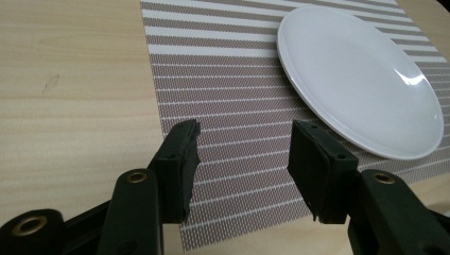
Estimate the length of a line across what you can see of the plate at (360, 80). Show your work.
Physical size: about 20.4 cm
Edges: (283, 17), (436, 147)
Apparent size = sqrt((436 - 283)^2 + (147 - 17)^2) = 201 px
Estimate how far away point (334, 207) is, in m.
0.074
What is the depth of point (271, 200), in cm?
16.7
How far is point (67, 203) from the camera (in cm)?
12.9
